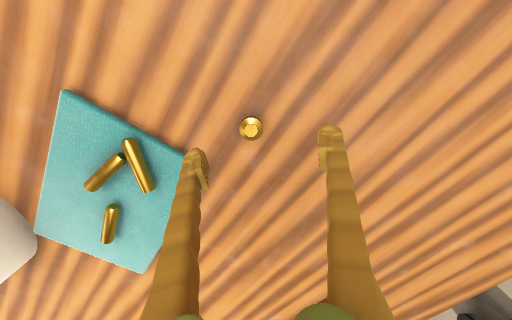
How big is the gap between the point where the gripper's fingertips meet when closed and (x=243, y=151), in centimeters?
6.3

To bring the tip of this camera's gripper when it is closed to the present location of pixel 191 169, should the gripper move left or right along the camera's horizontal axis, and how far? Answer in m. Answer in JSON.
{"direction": "left", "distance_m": 0.051}

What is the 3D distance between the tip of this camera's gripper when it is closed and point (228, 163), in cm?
7.8

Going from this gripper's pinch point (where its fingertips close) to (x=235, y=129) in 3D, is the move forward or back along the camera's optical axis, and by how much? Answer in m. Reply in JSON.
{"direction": "forward", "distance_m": 0.048}

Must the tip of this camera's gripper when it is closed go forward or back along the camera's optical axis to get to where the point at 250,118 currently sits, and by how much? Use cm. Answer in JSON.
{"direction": "forward", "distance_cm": 3.4}

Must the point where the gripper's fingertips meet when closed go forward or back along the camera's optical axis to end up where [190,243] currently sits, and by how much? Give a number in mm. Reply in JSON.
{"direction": "back", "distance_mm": 90}

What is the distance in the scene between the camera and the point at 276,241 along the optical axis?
296 mm

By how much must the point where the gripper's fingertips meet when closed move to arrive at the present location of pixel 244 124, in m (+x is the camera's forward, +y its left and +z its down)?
(0.035, 0.016, -0.028)

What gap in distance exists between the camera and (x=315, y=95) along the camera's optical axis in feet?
0.667

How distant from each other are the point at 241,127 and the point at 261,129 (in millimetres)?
22

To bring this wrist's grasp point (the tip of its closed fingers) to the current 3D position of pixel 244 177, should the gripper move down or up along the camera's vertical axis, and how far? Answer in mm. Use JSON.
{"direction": "down", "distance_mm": 32}

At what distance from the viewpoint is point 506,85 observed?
0.195m

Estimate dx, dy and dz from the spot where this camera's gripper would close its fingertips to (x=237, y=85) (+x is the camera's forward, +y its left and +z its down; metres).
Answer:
(0.028, 0.023, -0.066)

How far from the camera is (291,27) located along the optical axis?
0.178 meters

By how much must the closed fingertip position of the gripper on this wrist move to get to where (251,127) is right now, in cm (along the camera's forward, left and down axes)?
(3.3, 0.9, -2.4)

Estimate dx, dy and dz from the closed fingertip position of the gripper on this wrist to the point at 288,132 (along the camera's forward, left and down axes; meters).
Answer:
(0.048, -0.033, -0.021)

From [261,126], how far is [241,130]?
2.2 centimetres

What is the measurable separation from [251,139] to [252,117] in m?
0.024

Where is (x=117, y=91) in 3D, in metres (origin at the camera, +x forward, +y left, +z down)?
(0.206, 0.146, -0.072)

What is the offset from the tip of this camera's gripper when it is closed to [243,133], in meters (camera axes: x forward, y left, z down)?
(0.040, 0.018, -0.019)
